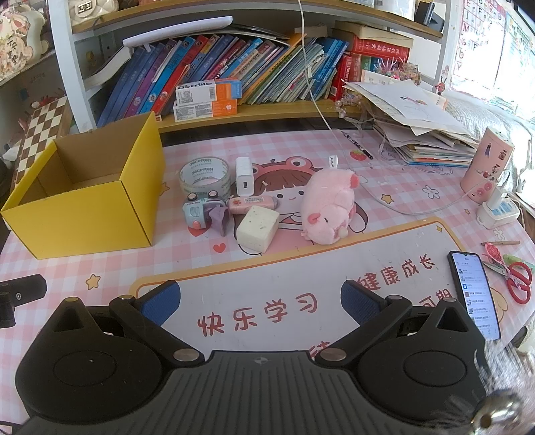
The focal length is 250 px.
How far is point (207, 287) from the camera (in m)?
0.295
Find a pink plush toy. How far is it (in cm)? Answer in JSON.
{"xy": [327, 206], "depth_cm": 31.3}
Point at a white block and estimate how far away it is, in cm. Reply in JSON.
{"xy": [255, 233], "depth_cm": 31.5}
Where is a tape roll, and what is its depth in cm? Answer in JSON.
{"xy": [201, 175], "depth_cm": 43.2}
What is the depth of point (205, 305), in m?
0.278
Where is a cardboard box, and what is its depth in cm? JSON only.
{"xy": [88, 195], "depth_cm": 24.9}
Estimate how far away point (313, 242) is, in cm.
34.2
